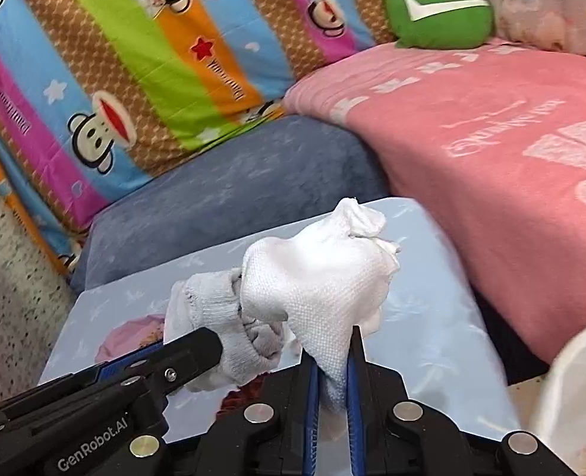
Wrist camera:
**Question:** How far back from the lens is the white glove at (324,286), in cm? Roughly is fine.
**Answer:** 12 cm

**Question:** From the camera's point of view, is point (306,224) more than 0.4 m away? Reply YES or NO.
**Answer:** YES

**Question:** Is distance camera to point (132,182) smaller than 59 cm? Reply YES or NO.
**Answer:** NO

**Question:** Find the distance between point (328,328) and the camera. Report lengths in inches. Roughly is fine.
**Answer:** 4 in

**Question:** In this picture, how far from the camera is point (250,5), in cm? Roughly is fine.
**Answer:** 88 cm

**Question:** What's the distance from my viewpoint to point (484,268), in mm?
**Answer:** 513 mm

